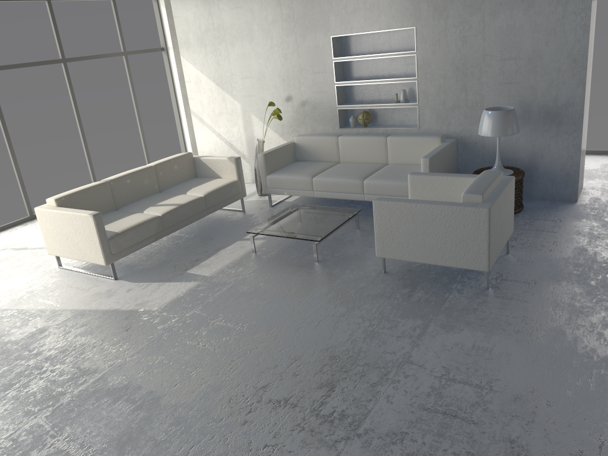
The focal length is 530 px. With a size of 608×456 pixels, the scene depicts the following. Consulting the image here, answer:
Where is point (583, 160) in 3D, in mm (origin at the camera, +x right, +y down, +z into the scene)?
(2684, -646, 5048)

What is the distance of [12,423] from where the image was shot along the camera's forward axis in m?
2.75

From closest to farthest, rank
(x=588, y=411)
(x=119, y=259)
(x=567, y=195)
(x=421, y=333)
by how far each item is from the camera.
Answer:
(x=588, y=411)
(x=421, y=333)
(x=119, y=259)
(x=567, y=195)

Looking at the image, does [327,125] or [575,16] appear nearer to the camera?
[575,16]

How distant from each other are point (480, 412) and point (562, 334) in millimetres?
849

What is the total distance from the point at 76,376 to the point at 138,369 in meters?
0.36

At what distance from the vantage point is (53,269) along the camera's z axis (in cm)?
472

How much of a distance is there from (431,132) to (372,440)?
371 cm

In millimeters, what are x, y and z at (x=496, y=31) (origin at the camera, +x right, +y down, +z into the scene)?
(1728, -1760, 4723)

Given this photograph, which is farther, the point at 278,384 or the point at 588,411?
the point at 278,384

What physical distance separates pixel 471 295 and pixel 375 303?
2.07ft

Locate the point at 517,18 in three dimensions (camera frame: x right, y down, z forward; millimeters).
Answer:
(1865, -1828, 4599)

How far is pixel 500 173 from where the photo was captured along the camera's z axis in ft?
12.2

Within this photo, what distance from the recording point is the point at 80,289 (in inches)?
167

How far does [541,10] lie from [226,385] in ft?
13.1

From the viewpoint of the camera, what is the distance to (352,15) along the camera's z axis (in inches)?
211

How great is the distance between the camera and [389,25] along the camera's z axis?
5.20m

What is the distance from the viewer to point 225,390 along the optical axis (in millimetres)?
2804

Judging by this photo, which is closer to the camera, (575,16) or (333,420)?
(333,420)

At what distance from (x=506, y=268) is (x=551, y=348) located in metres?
1.02

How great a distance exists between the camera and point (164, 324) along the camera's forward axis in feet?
11.7

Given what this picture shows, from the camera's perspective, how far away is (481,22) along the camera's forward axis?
476 cm

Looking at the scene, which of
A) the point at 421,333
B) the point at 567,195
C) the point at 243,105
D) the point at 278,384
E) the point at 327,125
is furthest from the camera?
the point at 243,105
